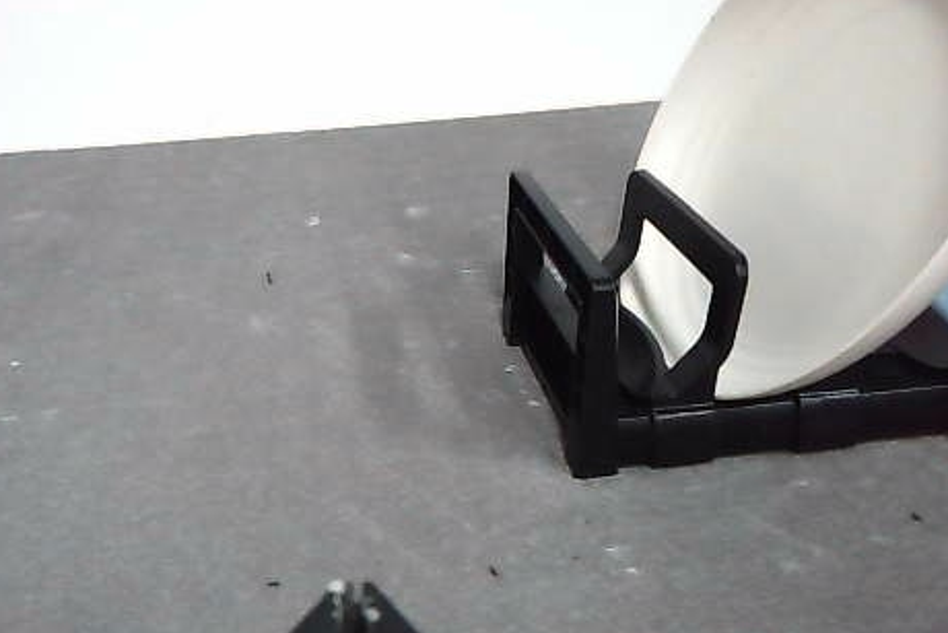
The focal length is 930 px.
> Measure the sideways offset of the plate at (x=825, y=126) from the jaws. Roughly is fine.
Right by 18 centimeters.
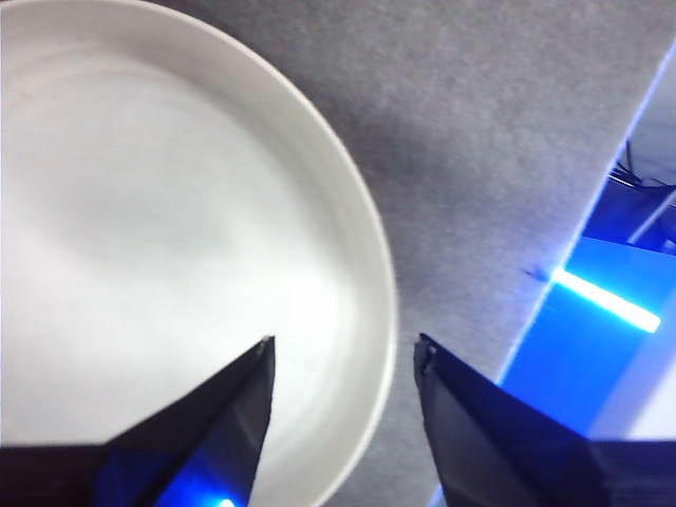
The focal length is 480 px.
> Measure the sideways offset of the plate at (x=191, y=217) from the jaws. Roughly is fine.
Left by 6 centimeters.
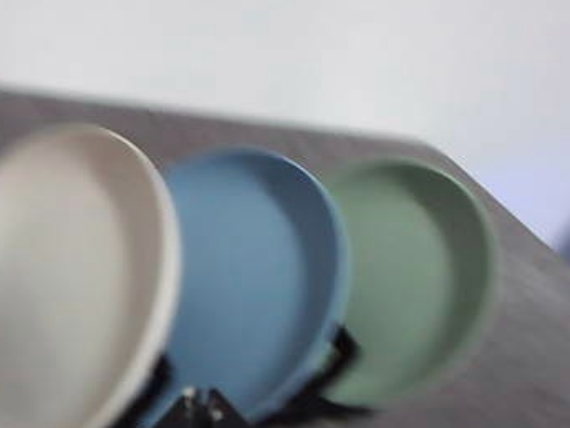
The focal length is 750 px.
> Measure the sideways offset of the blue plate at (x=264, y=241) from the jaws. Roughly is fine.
Right by 4 centimeters.
